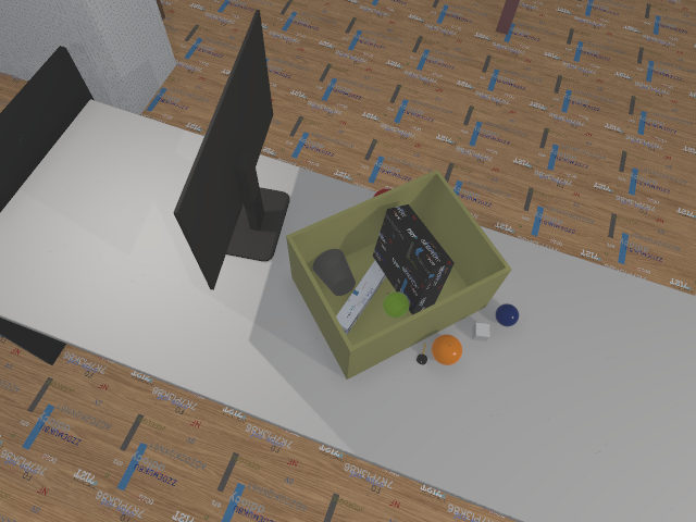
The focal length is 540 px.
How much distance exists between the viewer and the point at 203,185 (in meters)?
1.023

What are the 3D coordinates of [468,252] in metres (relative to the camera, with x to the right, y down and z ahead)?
(0.292, -0.020, 1.301)

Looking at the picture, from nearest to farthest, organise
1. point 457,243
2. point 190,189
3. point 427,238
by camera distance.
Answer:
point 190,189 < point 427,238 < point 457,243

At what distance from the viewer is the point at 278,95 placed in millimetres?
2502

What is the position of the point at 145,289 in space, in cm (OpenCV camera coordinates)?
(-51.2, 7.3, 135.3)

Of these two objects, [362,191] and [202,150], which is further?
[362,191]

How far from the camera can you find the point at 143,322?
4.311 feet

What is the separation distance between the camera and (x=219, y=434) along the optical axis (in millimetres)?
1808

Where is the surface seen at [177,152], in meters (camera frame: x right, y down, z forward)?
(-0.492, -0.313, 1.549)

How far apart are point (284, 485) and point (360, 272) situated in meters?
0.820

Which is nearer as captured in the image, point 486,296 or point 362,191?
point 486,296

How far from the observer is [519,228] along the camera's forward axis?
7.266ft

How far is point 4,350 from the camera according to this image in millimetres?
1913

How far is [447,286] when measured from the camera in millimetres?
1382

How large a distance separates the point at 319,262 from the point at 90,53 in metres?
1.511

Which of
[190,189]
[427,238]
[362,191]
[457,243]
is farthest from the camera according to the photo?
[362,191]

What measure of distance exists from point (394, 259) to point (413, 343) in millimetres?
209

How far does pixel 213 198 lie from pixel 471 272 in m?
0.646

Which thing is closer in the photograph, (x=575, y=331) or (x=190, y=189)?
(x=190, y=189)

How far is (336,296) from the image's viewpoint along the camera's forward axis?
1359mm

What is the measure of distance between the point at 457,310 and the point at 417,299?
0.317ft

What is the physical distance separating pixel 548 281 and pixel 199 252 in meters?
0.889

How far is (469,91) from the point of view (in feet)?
8.369
